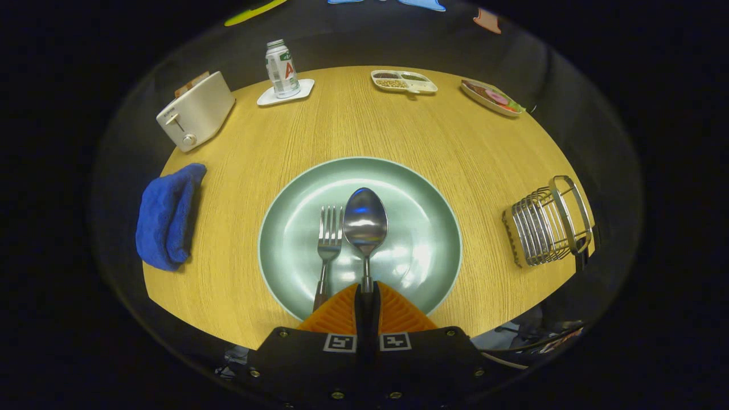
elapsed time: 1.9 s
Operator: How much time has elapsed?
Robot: 1.9 s
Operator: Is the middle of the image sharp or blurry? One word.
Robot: Sharp
Operator: Along the viewing direction, how far away is the spot at (328,157)? Reply in plain English.
Robot: Approximately 23.4 cm.
Operator: How far does the plate @ (421,251) lie from the point of view of this shot? Reply in plain English.
Robot: It's 17.5 cm away.
Operator: Checking: how far is the brightly lit table @ (398,136) from my camera right now? Reply in plain English.
Robot: Approximately 26.0 cm.
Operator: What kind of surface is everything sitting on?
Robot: A light wood-grain tabletop
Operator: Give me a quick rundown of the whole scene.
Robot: A gripper with orange fingers is over a pale green plate that has a fork and a spoon on it. Around the plate are a white toaster, a can on a white coaster, a folded blue cloth, a metal wire basket and a couple of small dishes at the back. The view is fisheye with black around the edges.
